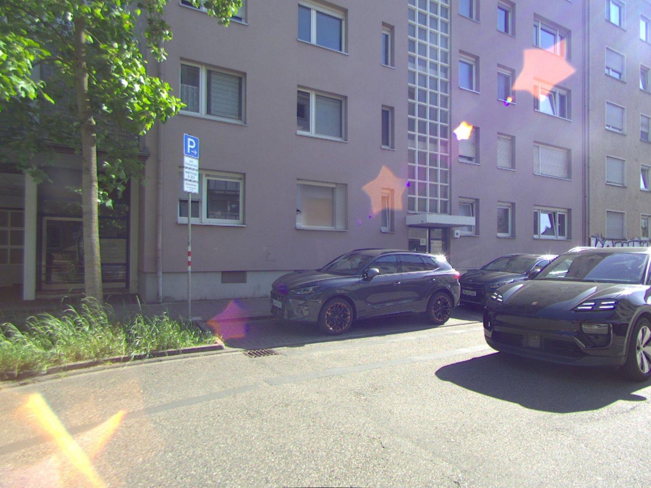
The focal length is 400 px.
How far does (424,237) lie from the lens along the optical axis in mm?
14902

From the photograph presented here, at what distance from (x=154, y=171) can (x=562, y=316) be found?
30.3ft

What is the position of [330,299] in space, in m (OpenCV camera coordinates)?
(0.09, 1.03, 7.70)

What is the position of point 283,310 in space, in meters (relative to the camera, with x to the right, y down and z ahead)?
(-0.82, 1.24, 7.80)

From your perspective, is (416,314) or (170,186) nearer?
(416,314)

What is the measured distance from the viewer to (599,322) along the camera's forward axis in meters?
5.05

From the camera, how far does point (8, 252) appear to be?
47.8 feet

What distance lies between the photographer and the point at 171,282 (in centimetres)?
1036

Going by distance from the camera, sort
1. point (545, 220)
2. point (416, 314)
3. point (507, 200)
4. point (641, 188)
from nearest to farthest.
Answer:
point (416, 314)
point (507, 200)
point (545, 220)
point (641, 188)

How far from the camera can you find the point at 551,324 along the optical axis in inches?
207

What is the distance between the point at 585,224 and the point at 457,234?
8969mm

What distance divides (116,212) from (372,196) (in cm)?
881

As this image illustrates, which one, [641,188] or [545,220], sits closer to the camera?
[545,220]

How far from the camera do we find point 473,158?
16146 mm

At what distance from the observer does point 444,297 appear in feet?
30.0

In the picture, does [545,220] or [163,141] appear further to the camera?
[545,220]

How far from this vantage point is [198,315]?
8458mm

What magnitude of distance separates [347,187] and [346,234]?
56.9 inches

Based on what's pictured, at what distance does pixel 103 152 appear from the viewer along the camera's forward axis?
31.4ft

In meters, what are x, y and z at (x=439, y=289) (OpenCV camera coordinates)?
(2.57, 1.00, 9.04)

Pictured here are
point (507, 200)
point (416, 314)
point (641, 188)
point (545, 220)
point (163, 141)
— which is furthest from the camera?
point (641, 188)

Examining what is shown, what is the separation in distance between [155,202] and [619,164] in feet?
78.1

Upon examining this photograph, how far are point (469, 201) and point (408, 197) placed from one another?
12.1 feet
